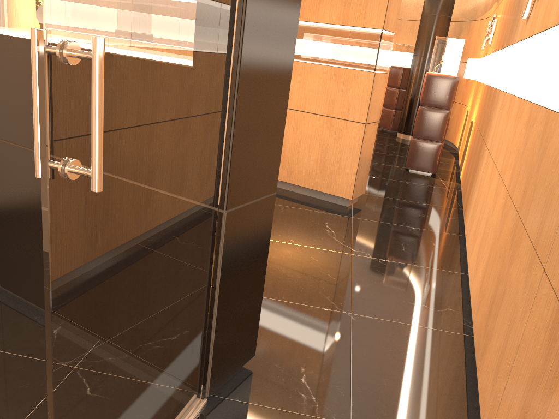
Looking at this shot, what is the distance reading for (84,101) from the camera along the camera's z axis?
1047 mm

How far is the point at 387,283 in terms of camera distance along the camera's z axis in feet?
11.9

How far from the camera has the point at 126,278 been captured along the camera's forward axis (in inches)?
53.7

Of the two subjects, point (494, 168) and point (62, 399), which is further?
point (494, 168)

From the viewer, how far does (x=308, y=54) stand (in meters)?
5.14

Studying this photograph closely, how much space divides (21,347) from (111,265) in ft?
4.89

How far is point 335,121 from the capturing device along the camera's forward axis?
514cm

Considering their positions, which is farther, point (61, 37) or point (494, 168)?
point (494, 168)

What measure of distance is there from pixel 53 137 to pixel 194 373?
1.33 metres

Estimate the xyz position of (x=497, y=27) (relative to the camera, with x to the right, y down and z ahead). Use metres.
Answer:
(3.01, -2.52, 6.71)

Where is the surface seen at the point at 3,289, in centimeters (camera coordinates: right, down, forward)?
(-164, 48, 288)

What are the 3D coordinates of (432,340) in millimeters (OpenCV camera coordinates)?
(933, 796, 2948)

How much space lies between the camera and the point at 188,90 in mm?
1460

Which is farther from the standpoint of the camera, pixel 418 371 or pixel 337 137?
pixel 337 137

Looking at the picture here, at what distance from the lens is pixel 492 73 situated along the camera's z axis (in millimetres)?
5772

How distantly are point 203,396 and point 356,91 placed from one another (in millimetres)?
3606

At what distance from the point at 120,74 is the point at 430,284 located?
10.2ft

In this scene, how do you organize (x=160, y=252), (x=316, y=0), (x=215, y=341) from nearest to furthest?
(x=160, y=252) < (x=215, y=341) < (x=316, y=0)

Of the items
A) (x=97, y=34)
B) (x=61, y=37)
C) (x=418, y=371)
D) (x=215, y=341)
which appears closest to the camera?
(x=61, y=37)

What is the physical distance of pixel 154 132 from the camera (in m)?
1.33

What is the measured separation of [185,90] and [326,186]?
13.1 feet

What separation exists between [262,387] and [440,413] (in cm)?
87

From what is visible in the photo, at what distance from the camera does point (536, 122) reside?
2450mm
